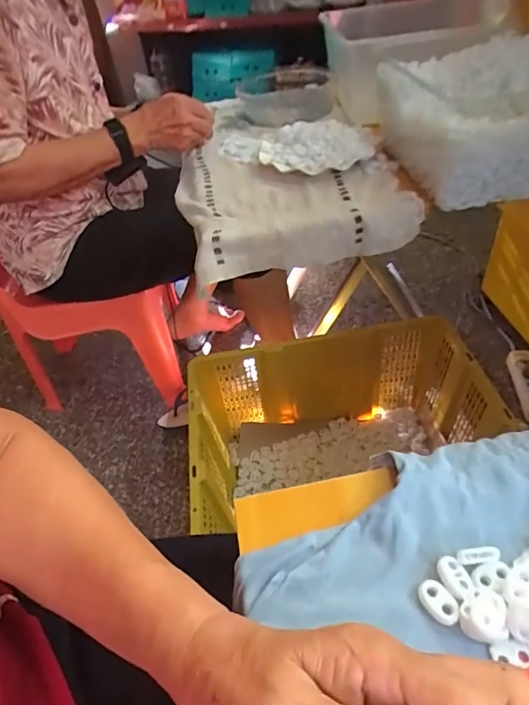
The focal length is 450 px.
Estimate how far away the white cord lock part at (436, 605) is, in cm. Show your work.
Edges: (423, 582), (456, 623)
Physical span ≈ 2.8 cm
Span in the image = √((456 - 423)² + (623 - 582)²) = 53 px
Depth = focal length × physical span / span in the image = 450 × 2.8 / 53 = 23.8 cm
